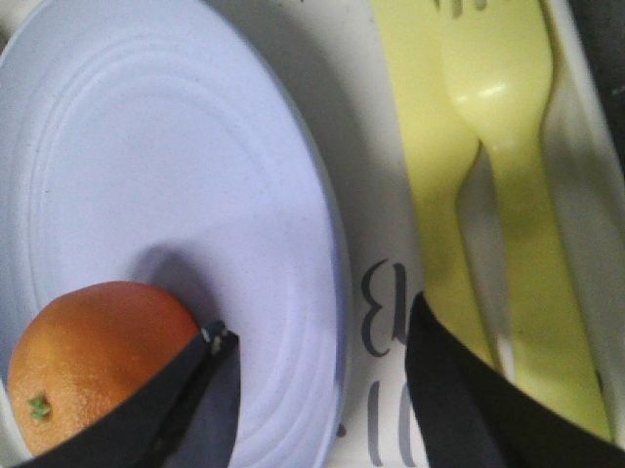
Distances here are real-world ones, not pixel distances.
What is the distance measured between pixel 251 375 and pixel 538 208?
0.401ft

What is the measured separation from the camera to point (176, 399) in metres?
0.079

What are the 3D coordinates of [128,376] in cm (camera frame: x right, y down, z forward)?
(-5.8, 4.9, 15.4)

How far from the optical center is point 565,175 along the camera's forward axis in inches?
4.80

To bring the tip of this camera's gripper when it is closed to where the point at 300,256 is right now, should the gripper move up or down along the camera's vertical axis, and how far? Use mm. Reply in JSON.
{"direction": "up", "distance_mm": 20}

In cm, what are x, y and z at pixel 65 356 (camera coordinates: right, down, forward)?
(-7.8, 4.3, 15.6)

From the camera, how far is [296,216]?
0.170 metres

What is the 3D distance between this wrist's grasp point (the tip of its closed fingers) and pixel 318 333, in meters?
0.054

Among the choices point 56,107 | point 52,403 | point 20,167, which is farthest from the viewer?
point 20,167

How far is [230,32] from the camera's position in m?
0.165

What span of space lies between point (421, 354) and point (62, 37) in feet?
0.645

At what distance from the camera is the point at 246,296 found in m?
0.187

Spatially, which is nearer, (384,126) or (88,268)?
(384,126)

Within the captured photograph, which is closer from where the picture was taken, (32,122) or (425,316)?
(425,316)

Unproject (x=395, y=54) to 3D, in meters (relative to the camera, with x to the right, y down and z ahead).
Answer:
(0.025, -0.050, 0.142)

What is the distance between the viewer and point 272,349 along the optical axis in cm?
18.2

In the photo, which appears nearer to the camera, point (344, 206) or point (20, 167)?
point (344, 206)

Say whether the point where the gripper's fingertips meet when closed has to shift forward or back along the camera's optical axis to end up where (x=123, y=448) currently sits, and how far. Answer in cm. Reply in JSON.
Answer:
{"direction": "back", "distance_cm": 5.0}

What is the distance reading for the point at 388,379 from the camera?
15.6cm

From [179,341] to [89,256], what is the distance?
0.331ft

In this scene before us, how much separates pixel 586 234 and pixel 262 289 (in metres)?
0.109

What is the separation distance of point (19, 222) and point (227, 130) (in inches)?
6.47

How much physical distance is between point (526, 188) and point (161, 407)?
0.332 feet

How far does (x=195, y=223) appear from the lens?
199 mm

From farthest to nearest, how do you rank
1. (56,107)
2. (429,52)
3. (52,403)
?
(56,107) → (52,403) → (429,52)

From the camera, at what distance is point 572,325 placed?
12.3 centimetres

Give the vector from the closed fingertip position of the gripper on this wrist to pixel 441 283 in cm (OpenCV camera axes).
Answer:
(3.6, -1.4, 2.3)
